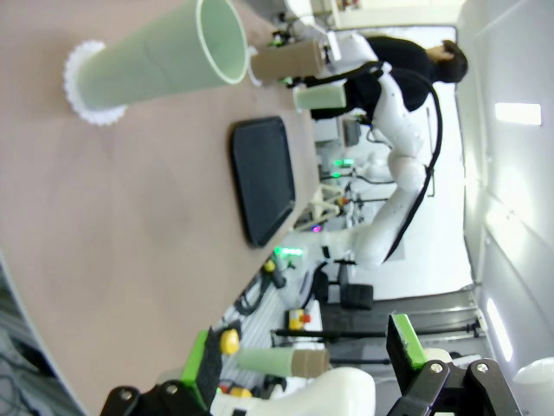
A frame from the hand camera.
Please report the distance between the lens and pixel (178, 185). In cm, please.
Roughly 43.8 centimeters
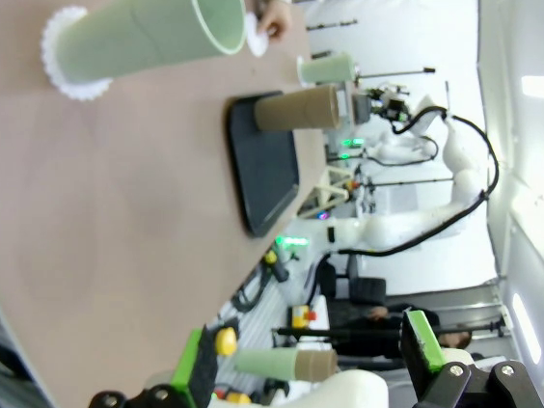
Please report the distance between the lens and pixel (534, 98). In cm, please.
Roughly 248.8 centimeters
